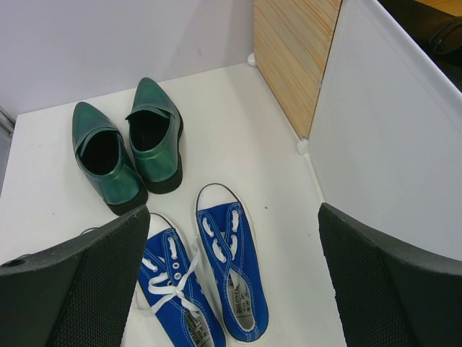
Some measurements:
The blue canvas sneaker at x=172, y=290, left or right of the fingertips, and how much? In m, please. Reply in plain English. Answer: In the left-right direction, the blue canvas sneaker at x=172, y=290 is displaced from the claw by 0.083 meters left.
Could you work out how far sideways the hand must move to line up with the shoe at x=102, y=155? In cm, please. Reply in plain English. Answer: Measured left/right from the fingertips, the shoe at x=102, y=155 sits 24.2 centimeters left.
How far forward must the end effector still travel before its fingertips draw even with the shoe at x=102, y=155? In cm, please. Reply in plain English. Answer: For the fingertips to be even with the shoe at x=102, y=155, the arm must advance 27.6 centimeters.
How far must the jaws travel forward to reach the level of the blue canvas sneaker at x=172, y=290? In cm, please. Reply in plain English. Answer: In the pointing direction, the distance still to close between the jaws and the blue canvas sneaker at x=172, y=290 is 4.1 centimeters.
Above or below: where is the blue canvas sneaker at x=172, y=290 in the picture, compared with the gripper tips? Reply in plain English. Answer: The blue canvas sneaker at x=172, y=290 appears below the gripper tips in the picture.
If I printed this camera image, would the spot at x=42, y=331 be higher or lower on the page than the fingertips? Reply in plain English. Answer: In the camera image, the spot at x=42, y=331 appears lower than the fingertips.
